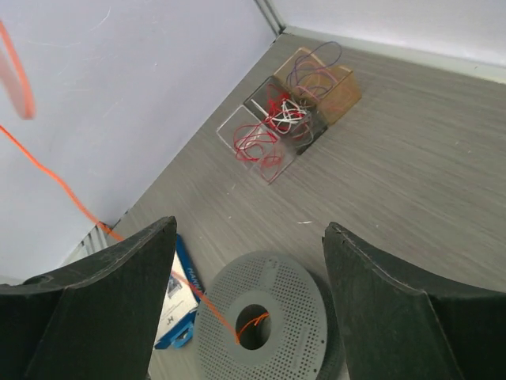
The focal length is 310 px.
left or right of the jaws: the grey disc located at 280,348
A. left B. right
B. right
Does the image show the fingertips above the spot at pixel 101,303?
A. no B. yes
B. yes
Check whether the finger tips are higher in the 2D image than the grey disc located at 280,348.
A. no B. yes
B. yes
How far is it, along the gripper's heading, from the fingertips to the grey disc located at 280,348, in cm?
0.7 centimetres.
